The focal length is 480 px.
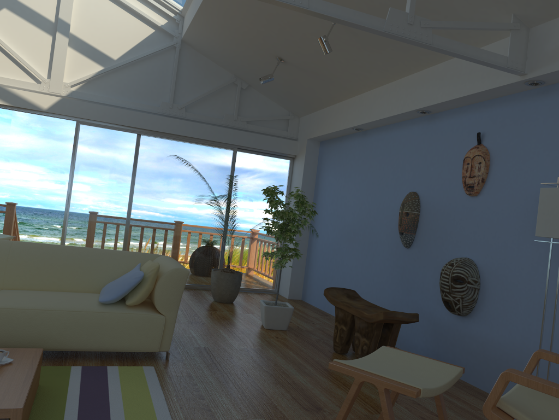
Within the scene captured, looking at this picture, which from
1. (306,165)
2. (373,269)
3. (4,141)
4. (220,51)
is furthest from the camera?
(4,141)

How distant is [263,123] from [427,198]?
311 cm

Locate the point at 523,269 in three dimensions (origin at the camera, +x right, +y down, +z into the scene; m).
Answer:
(1.68, 0.41, 3.35)

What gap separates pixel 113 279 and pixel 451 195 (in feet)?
9.35

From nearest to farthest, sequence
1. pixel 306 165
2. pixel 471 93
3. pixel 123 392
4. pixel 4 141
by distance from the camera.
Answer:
pixel 123 392 < pixel 471 93 < pixel 306 165 < pixel 4 141

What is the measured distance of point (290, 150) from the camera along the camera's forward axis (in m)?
6.89

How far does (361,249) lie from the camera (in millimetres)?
5372

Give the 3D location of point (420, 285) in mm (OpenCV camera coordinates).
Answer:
(1264, 675, 4352)

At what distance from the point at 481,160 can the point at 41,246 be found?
347 cm

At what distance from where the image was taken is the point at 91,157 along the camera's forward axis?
6.02 meters

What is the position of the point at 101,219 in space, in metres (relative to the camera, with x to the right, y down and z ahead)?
(-2.24, 0.12, 6.08)

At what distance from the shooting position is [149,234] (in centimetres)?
629

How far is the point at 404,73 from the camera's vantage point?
180 inches

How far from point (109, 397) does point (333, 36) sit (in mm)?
3567

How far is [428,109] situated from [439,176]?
0.61 meters

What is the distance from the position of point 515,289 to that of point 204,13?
164 inches

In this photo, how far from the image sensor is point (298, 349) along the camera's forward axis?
4.07 m

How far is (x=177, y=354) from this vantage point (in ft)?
11.5

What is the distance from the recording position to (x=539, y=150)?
334cm

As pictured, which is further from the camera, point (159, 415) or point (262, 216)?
point (262, 216)

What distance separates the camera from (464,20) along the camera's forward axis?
3514 mm

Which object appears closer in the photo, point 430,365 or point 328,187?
point 430,365

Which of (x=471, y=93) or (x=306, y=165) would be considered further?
(x=306, y=165)
